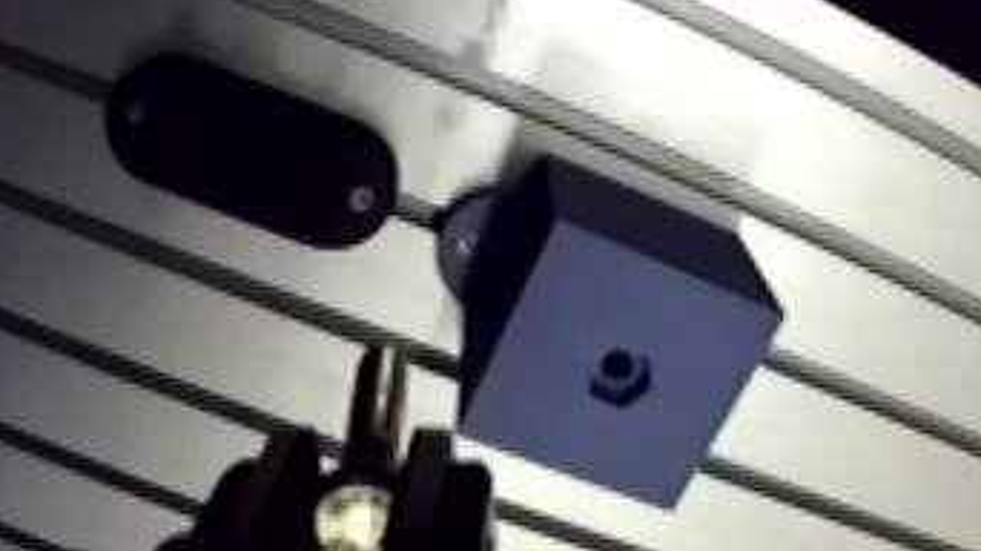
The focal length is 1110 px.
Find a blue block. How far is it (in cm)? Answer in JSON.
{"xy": [621, 308], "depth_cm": 31.8}
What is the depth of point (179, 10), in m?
0.337
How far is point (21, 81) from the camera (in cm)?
34.3
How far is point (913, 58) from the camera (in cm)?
35.6
